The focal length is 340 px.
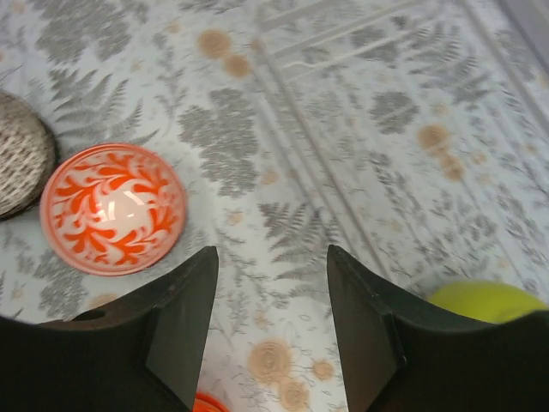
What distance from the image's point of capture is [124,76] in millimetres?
388

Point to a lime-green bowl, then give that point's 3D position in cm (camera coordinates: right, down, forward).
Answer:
[484, 300], at (17.3, 7.5, 27.6)

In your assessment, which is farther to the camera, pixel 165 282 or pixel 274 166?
pixel 274 166

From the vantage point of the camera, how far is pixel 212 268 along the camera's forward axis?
0.136m

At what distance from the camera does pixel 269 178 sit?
378 mm

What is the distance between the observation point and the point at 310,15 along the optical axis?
1.382ft

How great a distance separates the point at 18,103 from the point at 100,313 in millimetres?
304

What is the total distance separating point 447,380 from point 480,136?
1.433 feet

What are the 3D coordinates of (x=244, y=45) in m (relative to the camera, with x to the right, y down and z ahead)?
(-0.037, -0.200, 0.407)

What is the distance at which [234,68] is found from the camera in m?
0.400

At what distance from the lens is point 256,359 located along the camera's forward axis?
342mm

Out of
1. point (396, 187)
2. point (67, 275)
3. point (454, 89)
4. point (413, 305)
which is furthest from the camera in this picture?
point (454, 89)

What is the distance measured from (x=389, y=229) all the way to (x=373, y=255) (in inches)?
1.39

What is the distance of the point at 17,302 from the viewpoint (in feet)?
1.099

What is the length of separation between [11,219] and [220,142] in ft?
0.764

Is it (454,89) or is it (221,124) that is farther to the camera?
(454,89)

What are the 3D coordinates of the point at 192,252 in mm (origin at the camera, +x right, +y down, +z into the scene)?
(-87, 45, 357)

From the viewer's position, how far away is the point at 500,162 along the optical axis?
40.4 cm
